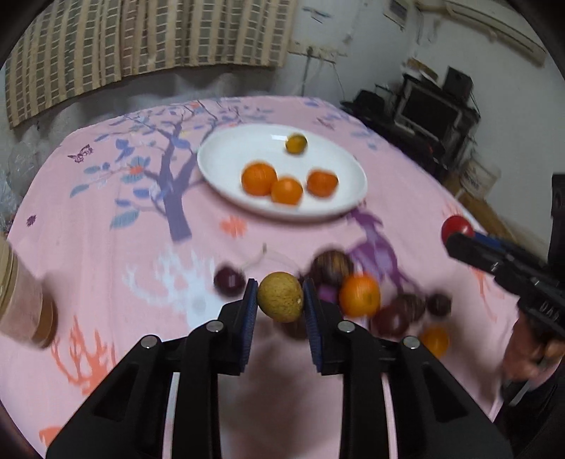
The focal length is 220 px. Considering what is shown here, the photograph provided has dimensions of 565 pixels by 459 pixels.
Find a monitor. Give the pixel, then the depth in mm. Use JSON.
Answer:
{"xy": [431, 109], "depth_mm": 1011}

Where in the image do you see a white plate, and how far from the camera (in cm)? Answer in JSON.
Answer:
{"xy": [226, 148], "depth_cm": 32.6}

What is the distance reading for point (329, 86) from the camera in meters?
1.091

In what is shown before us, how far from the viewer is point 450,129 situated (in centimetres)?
82.5

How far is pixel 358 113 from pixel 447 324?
1.252 meters

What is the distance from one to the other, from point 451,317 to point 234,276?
264 mm

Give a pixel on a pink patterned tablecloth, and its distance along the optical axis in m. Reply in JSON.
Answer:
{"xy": [106, 247], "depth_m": 0.182}

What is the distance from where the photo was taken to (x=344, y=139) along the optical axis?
472 millimetres

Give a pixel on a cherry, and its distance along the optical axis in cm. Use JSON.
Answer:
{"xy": [230, 281], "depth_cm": 17.1}

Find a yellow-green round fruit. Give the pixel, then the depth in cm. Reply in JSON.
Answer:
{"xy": [280, 297], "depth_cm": 10.1}

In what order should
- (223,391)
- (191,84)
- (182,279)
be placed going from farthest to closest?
(191,84) → (182,279) → (223,391)

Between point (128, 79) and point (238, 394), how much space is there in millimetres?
1116

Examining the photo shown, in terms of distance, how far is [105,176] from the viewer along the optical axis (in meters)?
0.254

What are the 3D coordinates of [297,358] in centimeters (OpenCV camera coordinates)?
(1.5, 10.2, 15.5)

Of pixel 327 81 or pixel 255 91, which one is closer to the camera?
pixel 255 91

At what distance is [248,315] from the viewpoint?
86mm

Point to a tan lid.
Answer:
(6, 270)

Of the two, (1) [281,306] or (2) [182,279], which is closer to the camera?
(1) [281,306]

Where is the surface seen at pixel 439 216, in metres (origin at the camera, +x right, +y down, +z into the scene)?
(0.300, -0.029, 0.325)

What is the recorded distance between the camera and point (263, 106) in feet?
1.799

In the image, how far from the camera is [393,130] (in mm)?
968

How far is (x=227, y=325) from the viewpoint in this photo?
77 mm

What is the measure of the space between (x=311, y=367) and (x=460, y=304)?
0.228 meters
